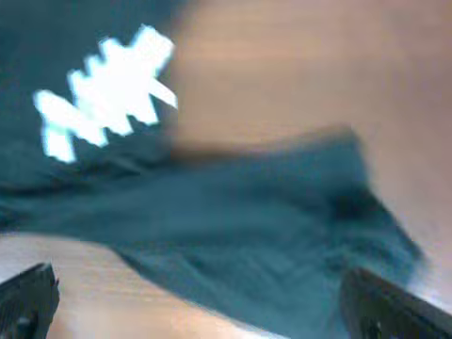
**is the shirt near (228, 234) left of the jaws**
no

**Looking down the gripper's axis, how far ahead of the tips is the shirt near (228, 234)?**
21.4 centimetres

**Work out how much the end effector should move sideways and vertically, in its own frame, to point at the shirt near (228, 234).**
right by 3.3 centimetres, then down by 14.2 centimetres

